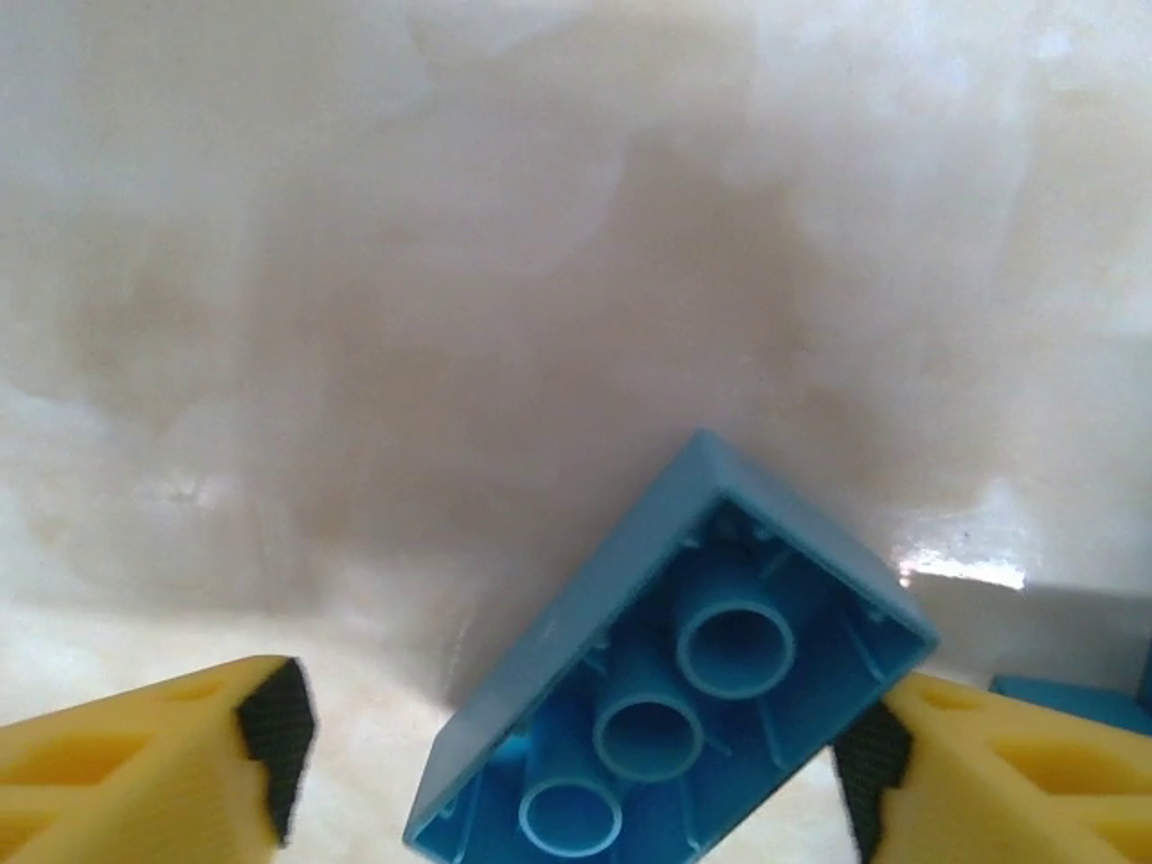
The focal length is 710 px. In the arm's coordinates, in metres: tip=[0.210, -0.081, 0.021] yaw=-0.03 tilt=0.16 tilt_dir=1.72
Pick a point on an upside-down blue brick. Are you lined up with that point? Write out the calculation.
Upside-down blue brick: pixel (702, 648)
Where the gripper would land: (570, 696)
Gap right in the picture ≈ 0.016 m
Gap up in the picture ≈ 0.013 m
Picture right, in the arm's axes = (cos(yaw), sin(yaw)) = (cos(-0.03), sin(-0.03)) = (1.000, -0.030)
Picture up, in the arm's axes = (-sin(yaw), cos(yaw)) = (0.030, 1.000)
Move = gap right × picture right + gap up × picture up = 0.016 × (1.000, -0.030) + 0.013 × (0.030, 1.000) = (0.016, 0.013) m
Target = tip + move = (0.210, -0.081) + (0.016, 0.013) = (0.226, -0.068) m
Length of the move = √(0.016² + 0.013²) = 0.021 m
Lined up (within 0.02 m)? 0.021 ≥ 0.02, so no
